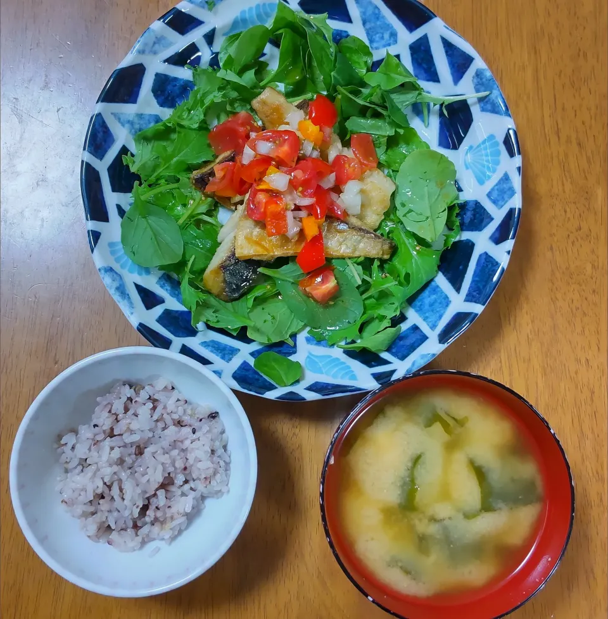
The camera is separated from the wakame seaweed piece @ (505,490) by 393 mm.
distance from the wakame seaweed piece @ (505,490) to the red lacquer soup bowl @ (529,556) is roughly 33 mm
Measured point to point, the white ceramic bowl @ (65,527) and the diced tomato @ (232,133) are 207 mm apart.
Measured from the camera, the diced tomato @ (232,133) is 423 mm away.
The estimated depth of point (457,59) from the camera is 411 mm.
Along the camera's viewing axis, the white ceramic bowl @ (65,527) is 388 mm out.
